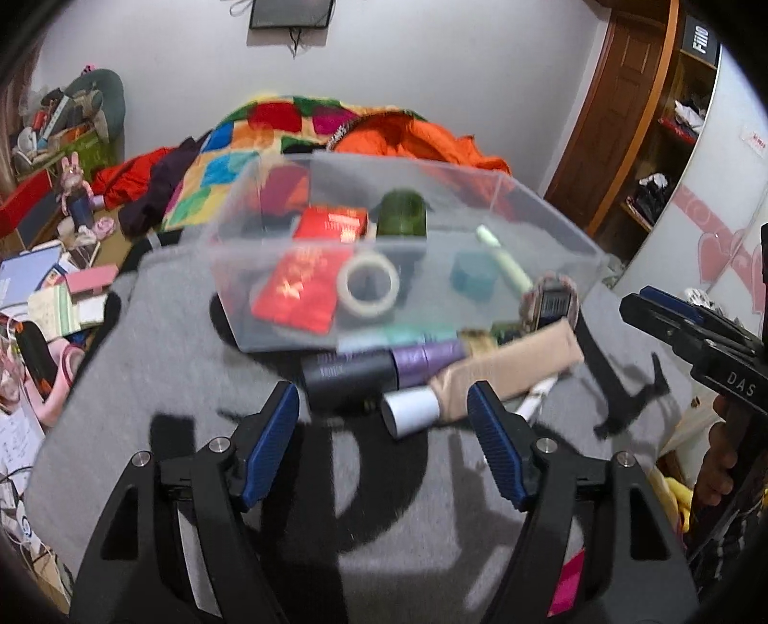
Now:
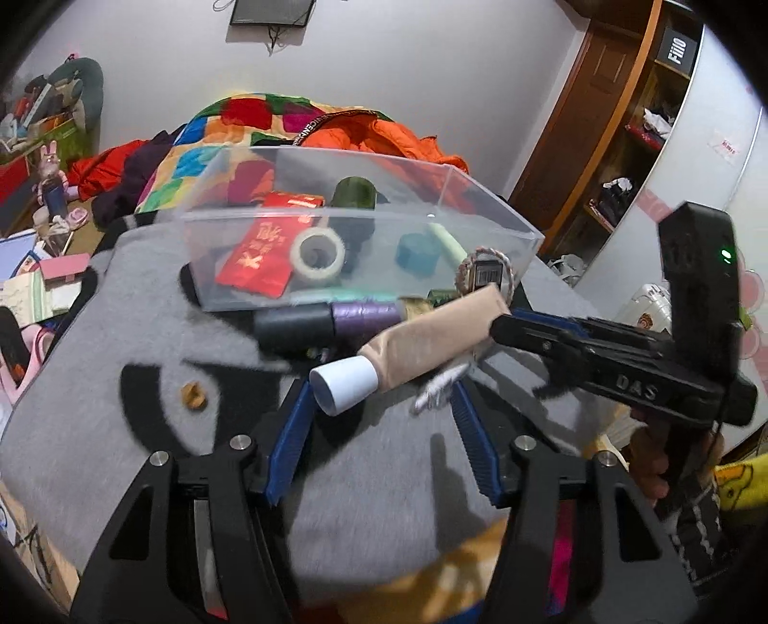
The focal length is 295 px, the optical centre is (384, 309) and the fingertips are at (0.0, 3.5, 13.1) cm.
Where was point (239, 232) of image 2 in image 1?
[275, 253]
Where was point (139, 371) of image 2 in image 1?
[171, 421]
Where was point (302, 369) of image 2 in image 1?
[358, 423]
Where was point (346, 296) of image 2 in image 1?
[403, 336]
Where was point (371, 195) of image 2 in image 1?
[421, 211]
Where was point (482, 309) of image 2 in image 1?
[552, 347]
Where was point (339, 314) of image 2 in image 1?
[401, 362]
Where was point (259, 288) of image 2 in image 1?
[302, 323]
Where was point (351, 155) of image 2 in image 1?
[391, 162]
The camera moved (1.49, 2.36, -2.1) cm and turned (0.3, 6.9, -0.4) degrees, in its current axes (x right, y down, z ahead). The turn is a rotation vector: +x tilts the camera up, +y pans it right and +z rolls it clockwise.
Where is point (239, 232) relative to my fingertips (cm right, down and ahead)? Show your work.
Same point in image 1: (275, 253)
Lens distortion: too large to triangulate
Estimated depth ≈ 14.5 cm
Right of the camera ≈ -8.0 cm
Down from the camera ≈ -4.3 cm
Offset = (right, down, depth) - fingertips = (-8.0, -4.3, 14.5) - (0.0, 3.5, 13.1) = (-8.0, -7.8, 1.4) cm
Between the fingers? no
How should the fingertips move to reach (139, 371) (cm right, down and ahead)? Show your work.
Same point in image 1: (171, 421)
Lens distortion: too large to triangulate
Estimated depth ≈ 12.4 cm
Right of the camera ≈ -14.1 cm
Down from the camera ≈ 3.6 cm
Offset = (right, down, depth) - fingertips = (-14.1, 3.6, 12.4) - (0.0, 3.5, 13.1) = (-14.1, 0.1, -0.7) cm
Between the fingers? no
